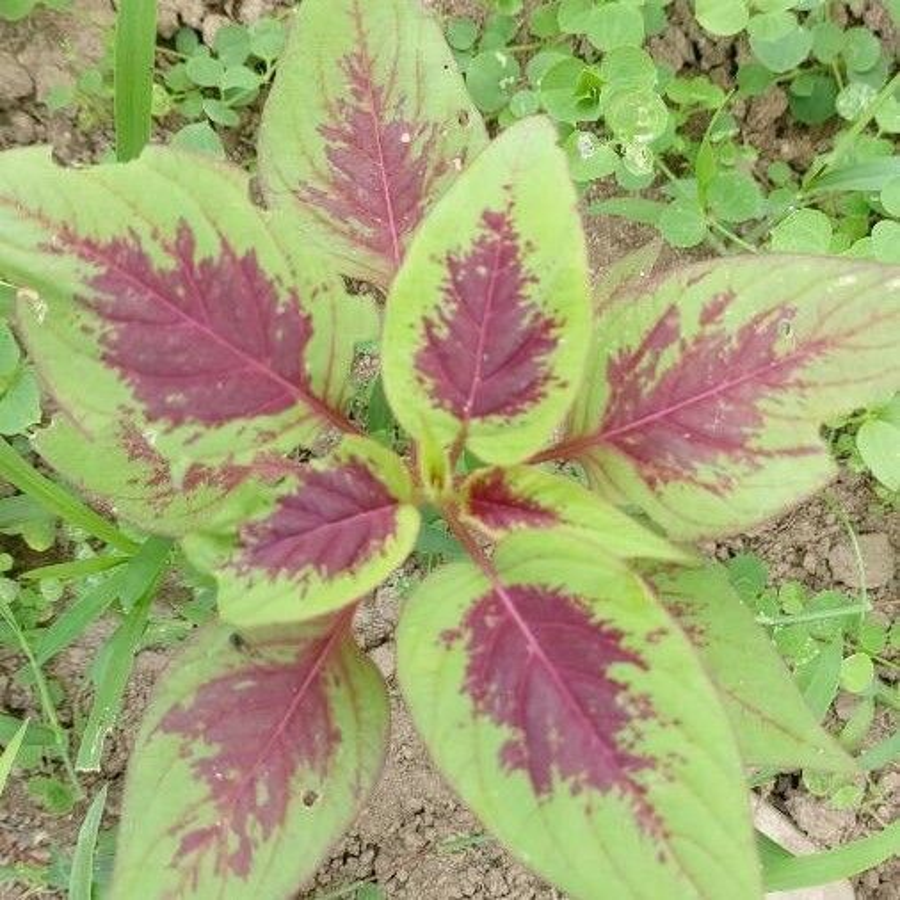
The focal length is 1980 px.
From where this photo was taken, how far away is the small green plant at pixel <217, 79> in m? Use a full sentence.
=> The range from the camera to the small green plant at pixel <217, 79> is 0.472 metres.
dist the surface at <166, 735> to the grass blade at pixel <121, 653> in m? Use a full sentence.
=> distance from the surface at <166, 735> to the grass blade at pixel <121, 653> is roughly 0.067 metres
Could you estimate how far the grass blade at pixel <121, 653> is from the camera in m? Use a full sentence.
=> In this image, the depth of the grass blade at pixel <121, 653> is roughly 0.405 metres.
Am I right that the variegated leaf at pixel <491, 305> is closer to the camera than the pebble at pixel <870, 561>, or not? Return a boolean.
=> True
